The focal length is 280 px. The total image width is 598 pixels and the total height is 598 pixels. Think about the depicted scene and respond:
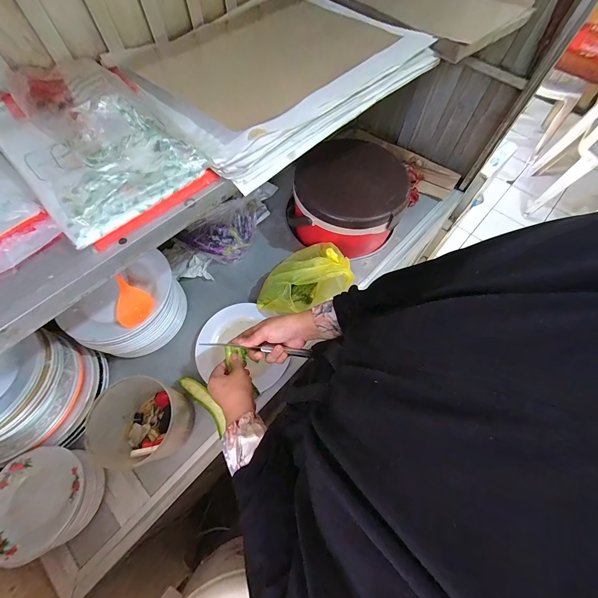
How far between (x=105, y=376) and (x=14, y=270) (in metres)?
0.386

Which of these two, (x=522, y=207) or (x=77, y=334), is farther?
(x=522, y=207)

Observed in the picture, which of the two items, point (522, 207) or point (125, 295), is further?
point (522, 207)

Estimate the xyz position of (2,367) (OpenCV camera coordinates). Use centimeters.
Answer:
(-50.1, 11.5, 46.8)

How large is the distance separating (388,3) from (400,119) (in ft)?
0.995

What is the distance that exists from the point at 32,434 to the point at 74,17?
26.14 inches

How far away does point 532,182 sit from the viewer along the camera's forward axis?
1807 millimetres

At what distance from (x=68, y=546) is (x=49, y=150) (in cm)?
65.5

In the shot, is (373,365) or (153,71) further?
(153,71)

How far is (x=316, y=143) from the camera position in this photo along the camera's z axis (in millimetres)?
395

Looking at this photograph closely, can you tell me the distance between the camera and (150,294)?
1.856 ft

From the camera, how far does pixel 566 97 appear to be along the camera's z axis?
5.290 feet

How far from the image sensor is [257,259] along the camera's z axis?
0.772 meters

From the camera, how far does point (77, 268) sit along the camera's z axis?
29.4 centimetres

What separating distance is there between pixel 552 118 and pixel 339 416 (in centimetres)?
267.2

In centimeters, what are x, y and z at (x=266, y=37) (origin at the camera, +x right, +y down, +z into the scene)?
(-6.0, -47.8, 50.7)

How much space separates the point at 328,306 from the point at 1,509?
0.620 meters

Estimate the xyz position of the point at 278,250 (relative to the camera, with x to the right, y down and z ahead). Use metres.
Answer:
(-0.059, -0.139, 0.802)

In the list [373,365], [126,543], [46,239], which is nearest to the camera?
[373,365]

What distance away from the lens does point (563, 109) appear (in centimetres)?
173.1

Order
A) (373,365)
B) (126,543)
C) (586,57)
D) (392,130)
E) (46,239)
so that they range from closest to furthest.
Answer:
(373,365), (46,239), (126,543), (392,130), (586,57)

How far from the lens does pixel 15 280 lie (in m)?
0.284

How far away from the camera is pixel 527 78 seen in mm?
630
